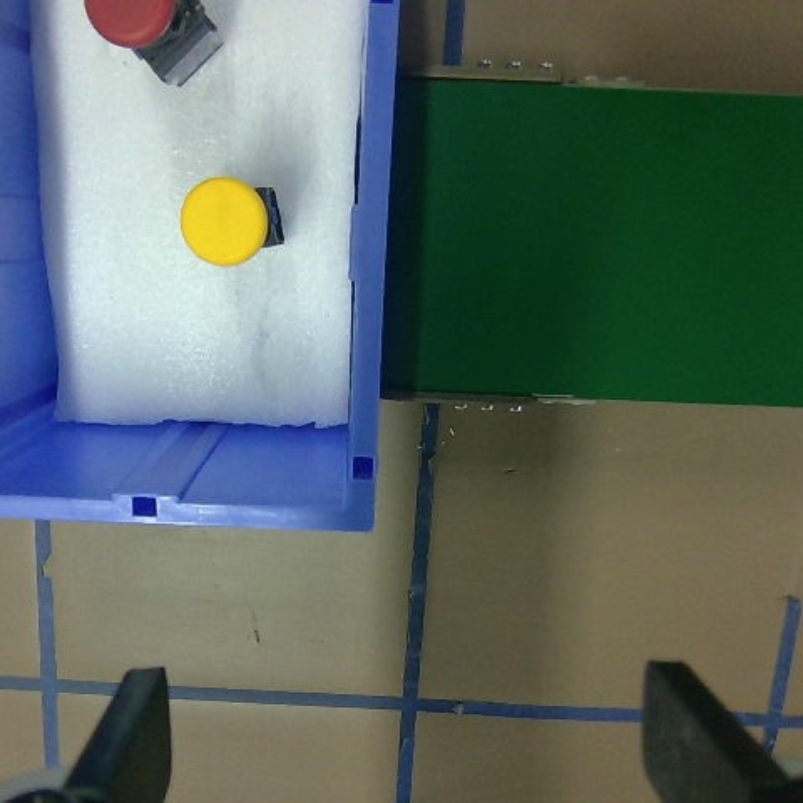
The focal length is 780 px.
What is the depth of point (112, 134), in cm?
40.8
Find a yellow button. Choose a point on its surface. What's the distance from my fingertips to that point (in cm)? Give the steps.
Where the fingertips would meet: pixel (399, 682), depth ≈ 16.0 cm
Yellow button: pixel (225, 216), depth ≈ 33.9 cm
Forward = object depth - fingertip depth = 33.9 - 16.0 = 17.9 cm
Right of the fingertips ≈ -6.2 cm
Down from the fingertips ≈ -14.0 cm
Distance = √(forward² + right² + down²) = √(17.9² + (-6.2)² + (-14.0)²) = 23.6 cm
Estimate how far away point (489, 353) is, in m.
0.387
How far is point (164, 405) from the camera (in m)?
0.439
